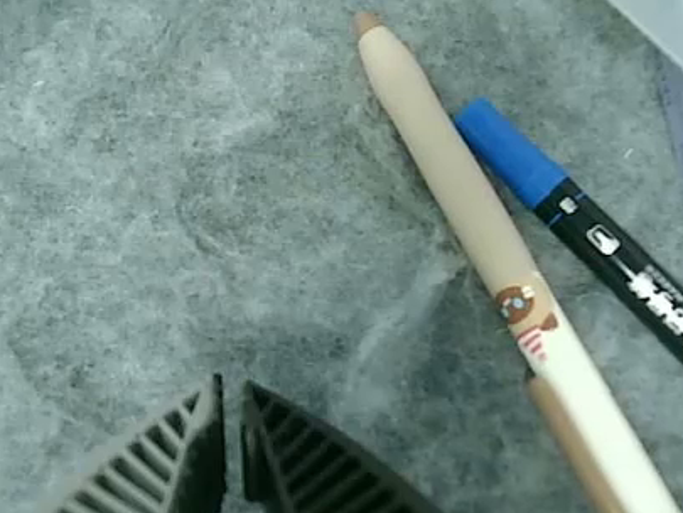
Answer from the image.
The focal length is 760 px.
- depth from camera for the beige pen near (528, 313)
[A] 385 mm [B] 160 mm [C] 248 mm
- B
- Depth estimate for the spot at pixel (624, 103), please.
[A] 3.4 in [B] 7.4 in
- B
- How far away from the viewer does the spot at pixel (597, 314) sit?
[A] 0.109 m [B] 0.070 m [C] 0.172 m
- C
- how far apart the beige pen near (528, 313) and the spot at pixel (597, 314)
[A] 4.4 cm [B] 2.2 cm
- B
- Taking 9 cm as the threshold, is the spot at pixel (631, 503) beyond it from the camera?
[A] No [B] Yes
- B
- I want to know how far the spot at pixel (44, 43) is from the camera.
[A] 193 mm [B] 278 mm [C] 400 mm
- A
